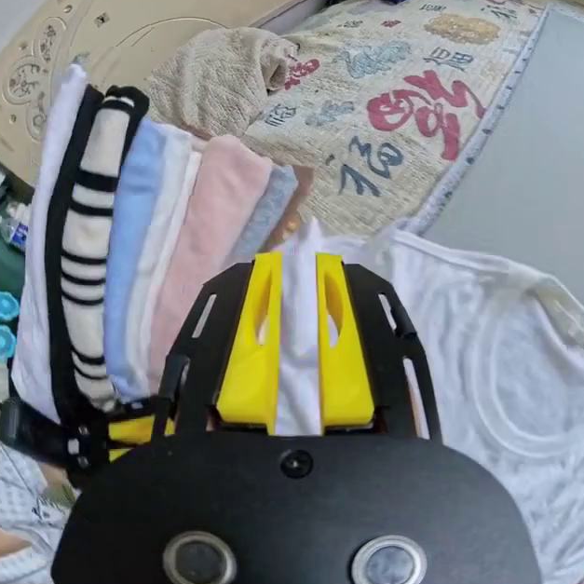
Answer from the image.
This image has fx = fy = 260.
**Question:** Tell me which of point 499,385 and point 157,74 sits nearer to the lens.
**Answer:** Point 499,385.

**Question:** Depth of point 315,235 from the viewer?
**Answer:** 35.0 cm from the camera.

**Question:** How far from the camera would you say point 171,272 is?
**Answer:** Estimated at 29.1 cm.

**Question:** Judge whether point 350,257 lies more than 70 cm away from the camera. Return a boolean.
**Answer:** False

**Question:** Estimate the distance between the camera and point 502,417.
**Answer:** Looks like 19.1 cm.

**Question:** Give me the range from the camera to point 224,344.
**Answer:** 7.9 cm, roughly.

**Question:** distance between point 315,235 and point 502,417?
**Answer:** Estimated: 31.0 cm.

